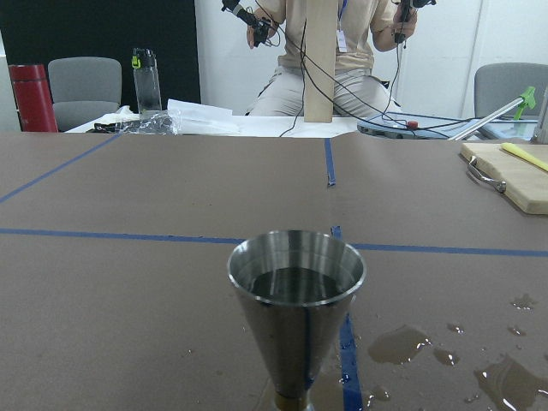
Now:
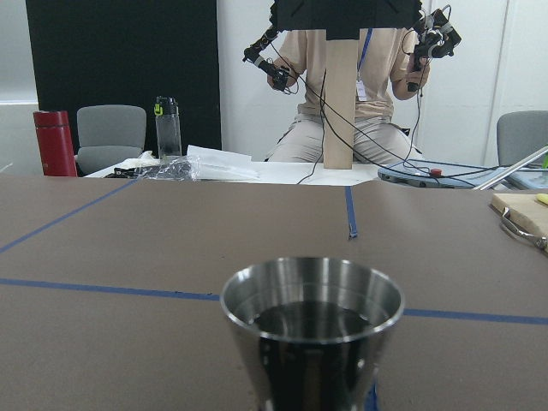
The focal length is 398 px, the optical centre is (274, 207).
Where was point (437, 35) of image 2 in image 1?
out of view
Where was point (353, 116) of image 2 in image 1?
[333, 69]
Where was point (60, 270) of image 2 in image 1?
[57, 219]
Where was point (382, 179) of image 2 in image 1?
[361, 132]
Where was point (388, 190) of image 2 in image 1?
[366, 142]
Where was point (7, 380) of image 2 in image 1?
[24, 312]
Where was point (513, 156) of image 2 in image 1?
[488, 107]
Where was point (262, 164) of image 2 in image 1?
[243, 118]
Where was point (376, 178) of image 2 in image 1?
[355, 131]
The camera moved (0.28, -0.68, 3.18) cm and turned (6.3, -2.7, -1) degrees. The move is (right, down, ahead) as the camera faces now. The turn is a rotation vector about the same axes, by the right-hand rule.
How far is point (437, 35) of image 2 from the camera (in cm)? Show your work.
Match in image 1: out of view, so can't triangulate
Depth ≈ 120.4 cm
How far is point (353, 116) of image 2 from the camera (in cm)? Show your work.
Match in image 1: (333, 69)
Lens distortion: small
Without the rotation = (333, 69) rotated by (-6.3, 2.7, 1) degrees = (352, 117)
Disparity in x = 352 − 353 = -1 px, too small to triangulate
Depth ≈ 126.1 cm
